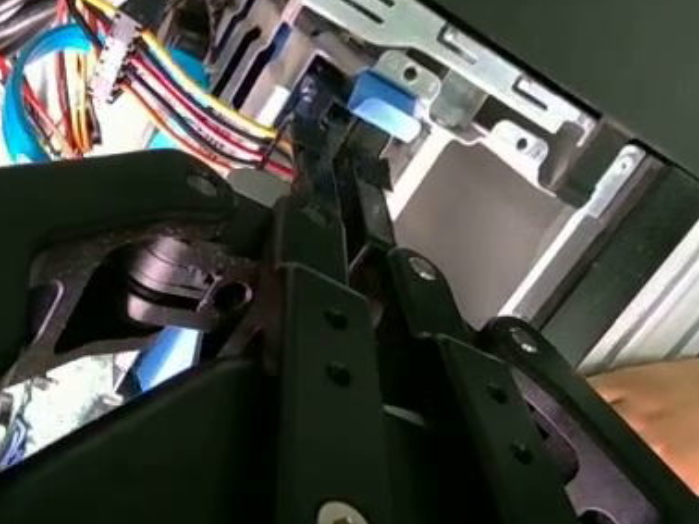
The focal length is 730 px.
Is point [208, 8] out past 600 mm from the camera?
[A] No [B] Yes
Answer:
A
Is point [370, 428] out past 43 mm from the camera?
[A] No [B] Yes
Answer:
B
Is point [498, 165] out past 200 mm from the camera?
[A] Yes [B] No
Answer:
A
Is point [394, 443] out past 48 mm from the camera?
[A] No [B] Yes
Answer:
B
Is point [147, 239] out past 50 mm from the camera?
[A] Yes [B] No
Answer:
A
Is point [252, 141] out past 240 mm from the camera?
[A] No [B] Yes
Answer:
A
